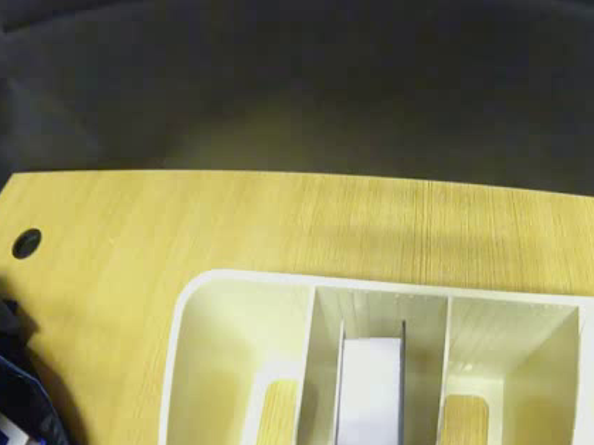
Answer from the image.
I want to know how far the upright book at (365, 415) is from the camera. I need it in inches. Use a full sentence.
Looking through the camera, the upright book at (365, 415) is about 7.2 inches away.

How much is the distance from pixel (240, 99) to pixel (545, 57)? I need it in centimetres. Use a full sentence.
The Euclidean distance from pixel (240, 99) to pixel (545, 57) measures 28.8 centimetres.

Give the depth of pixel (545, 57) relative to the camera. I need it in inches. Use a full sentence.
In camera coordinates, pixel (545, 57) has a depth of 11.9 inches.

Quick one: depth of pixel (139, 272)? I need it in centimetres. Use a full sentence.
Along the camera's viewing axis, pixel (139, 272) is 53.9 centimetres out.

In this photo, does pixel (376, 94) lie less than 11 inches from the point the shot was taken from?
no

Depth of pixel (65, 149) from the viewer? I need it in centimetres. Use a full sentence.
The distance between the lens and pixel (65, 149) is 61.0 centimetres.

